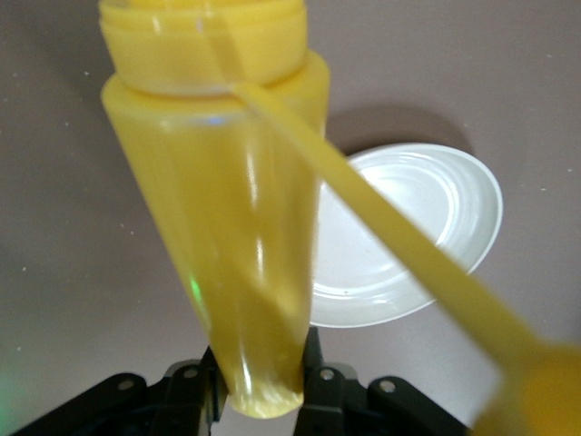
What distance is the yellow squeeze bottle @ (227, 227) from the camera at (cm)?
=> Approx. 8.9 cm.
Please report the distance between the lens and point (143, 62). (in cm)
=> Approx. 7.5 cm.
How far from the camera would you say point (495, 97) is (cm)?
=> Approx. 25.0 cm.
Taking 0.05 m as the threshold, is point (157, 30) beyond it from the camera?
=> Yes.
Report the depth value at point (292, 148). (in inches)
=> Approx. 3.4 in.
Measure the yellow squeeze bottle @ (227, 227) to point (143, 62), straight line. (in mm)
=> Approx. 42 mm.
